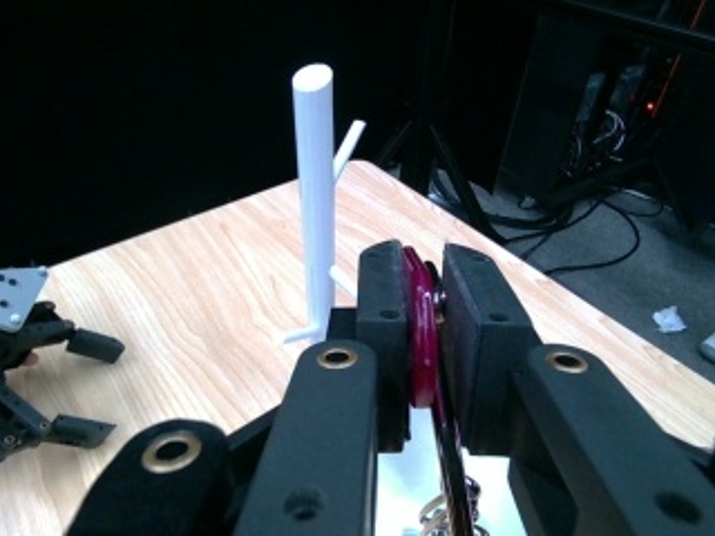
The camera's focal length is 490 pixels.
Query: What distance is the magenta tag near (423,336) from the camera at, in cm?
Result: 9.1 centimetres
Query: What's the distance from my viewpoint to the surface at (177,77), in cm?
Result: 91.3 centimetres
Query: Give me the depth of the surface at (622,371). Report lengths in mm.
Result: 416 millimetres
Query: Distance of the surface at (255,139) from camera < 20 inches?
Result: no
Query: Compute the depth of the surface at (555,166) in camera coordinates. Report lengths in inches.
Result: 60.2 inches
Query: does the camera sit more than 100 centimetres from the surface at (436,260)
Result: no
